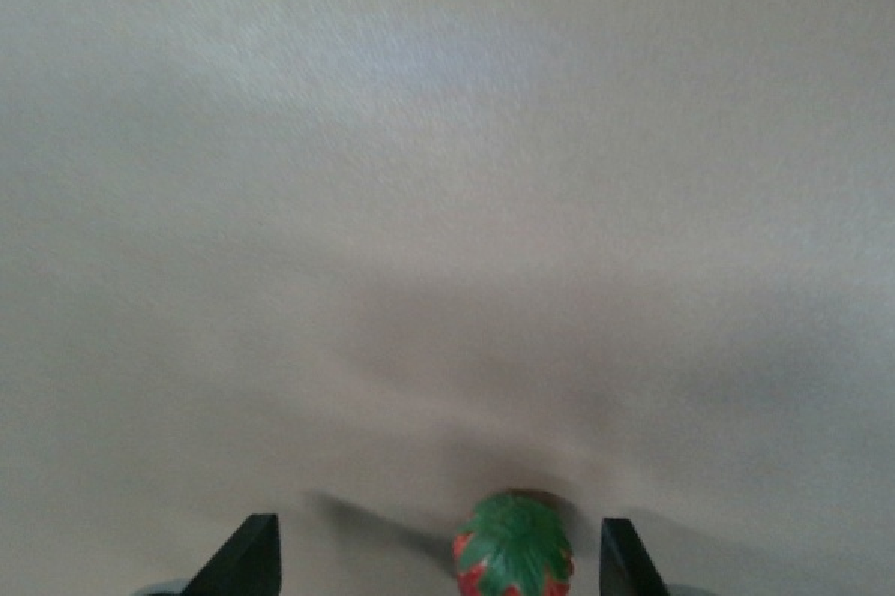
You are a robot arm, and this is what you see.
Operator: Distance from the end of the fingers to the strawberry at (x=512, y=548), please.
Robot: about 1.2 in
